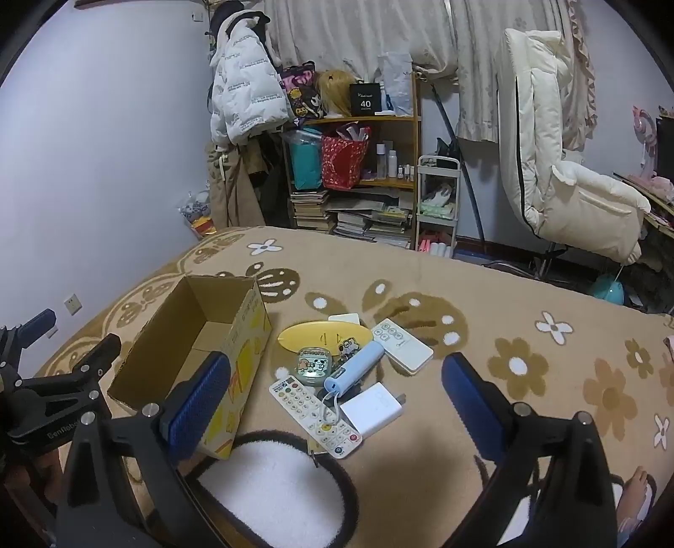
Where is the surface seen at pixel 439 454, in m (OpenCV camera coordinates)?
(0.124, 0.208, 0.242)

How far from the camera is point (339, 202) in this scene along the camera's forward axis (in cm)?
134.6

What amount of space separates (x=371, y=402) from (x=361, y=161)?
107.3 centimetres

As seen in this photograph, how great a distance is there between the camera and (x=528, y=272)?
109.4cm

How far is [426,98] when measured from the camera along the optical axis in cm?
104.6

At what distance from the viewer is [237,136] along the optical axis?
93.4cm

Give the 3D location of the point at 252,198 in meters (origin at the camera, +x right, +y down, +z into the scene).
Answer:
(-0.462, -0.457, 1.350)

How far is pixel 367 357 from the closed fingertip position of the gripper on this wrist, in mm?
232

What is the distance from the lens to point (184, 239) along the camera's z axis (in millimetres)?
1400

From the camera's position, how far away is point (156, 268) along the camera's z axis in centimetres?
126.3

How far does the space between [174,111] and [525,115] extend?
66.63 inches

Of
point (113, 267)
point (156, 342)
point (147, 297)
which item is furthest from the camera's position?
point (113, 267)

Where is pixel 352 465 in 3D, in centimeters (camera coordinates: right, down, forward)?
(2.0, 21.6, 24.7)

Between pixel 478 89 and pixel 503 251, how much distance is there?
3.020 ft

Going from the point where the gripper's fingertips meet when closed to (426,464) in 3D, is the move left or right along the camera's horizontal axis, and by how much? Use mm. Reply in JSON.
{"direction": "right", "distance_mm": 106}

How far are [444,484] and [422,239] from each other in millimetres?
1211

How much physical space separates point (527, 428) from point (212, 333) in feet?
1.55

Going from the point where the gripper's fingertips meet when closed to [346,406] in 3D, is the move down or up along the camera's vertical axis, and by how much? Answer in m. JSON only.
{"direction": "down", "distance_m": 0.119}

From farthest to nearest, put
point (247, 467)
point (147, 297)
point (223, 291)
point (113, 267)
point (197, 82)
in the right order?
1. point (197, 82)
2. point (113, 267)
3. point (147, 297)
4. point (223, 291)
5. point (247, 467)

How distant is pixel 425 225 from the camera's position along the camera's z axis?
4.176 ft

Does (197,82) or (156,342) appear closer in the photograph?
(156,342)

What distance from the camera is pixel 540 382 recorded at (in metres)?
0.28

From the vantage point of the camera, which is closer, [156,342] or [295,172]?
[156,342]

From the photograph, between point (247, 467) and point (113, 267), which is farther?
point (113, 267)

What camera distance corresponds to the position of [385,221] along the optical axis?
1.29 m

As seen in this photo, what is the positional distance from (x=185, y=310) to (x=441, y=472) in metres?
0.45

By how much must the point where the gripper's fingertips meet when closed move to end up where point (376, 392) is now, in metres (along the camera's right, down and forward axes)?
(0.051, 0.106, 0.178)
